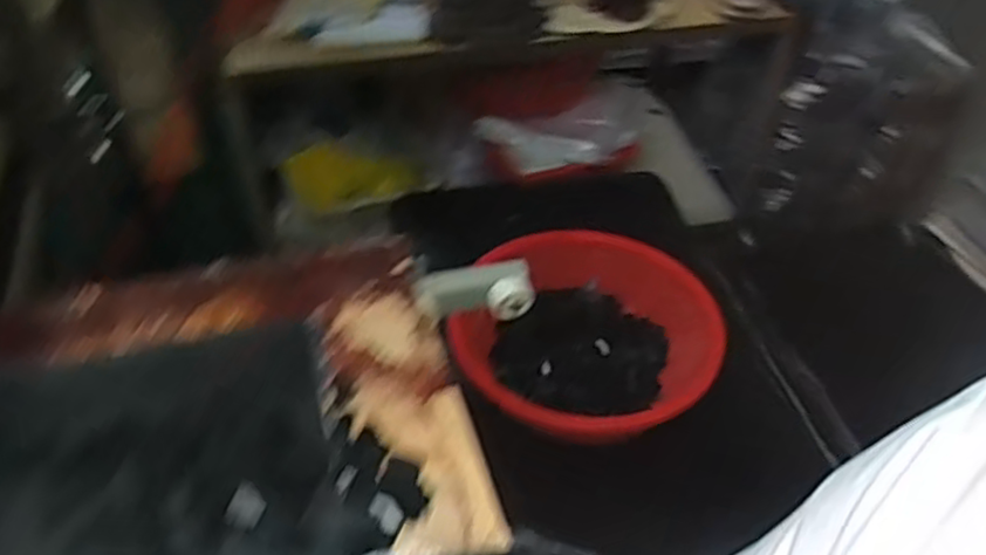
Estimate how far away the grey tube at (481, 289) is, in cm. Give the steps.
Opposite edges: (417, 304), (534, 286)
Actual size ≈ 12.4 cm
Size in the image = √((534 − 417)² + (304 − 286)²) = 118 px
Focal length ≈ 800 px
Distance = focal length × actual size ÷ size in the image = 800 × 12.4 ÷ 118 = 84.1 cm
